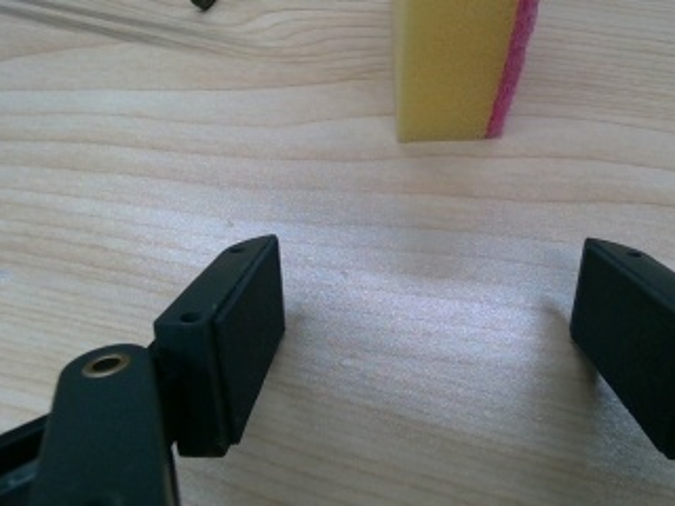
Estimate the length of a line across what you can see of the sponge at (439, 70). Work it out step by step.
Physical span ≈ 3.0 cm
Edges: (395, 70), (519, 70)
Apparent span = 519 − 395 = 124 px
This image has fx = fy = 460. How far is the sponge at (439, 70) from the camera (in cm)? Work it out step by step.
Distance from the camera = focal length × physical span / apparent span = 460 × 3.0 / 124 = 11.1 cm
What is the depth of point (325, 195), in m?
0.125
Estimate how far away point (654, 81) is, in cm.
14.6
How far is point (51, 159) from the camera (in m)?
0.130
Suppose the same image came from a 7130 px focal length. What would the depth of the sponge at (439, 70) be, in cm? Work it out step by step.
Distance from the camera = focal length × physical span / apparent span = 7130 × 3.0 / 124 = 172.5 cm
